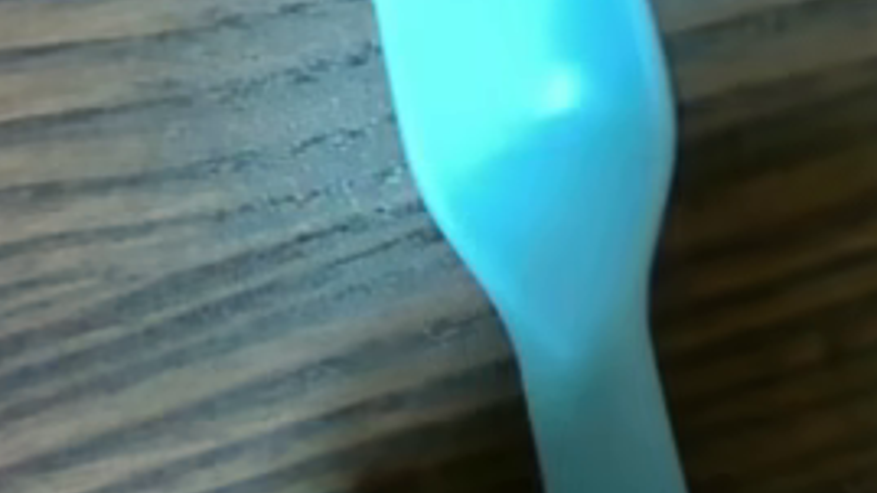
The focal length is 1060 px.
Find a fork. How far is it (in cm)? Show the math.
Position in the image: (526, 63)
Endpoints: (447, 240), (667, 191)
Size in the image = √((667 − 447)² + (240 − 191)²) = 225 px
Actual size ≈ 2.1 cm
Depth = focal length × actual size / size in the image = 1060 × 2.1 / 225 = 9.9 cm
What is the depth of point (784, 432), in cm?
10.6
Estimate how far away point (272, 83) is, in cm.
10.3
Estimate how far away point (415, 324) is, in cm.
10.5
